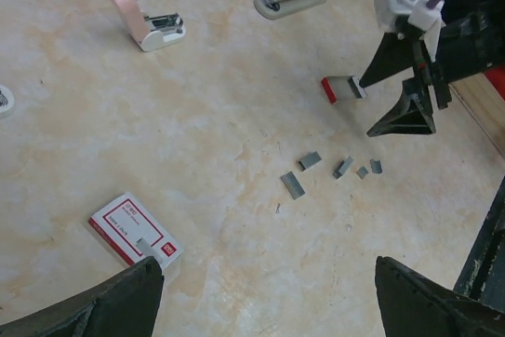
**In this image, is the small red-edged box narrower than 6.3 cm?**
yes

**how far apart the small red-edged box @ (125,223) and the red logo @ (167,248)
(in cm)**
3.9

**Please tell me how long the small red-edged box is. (in cm)**
6.7

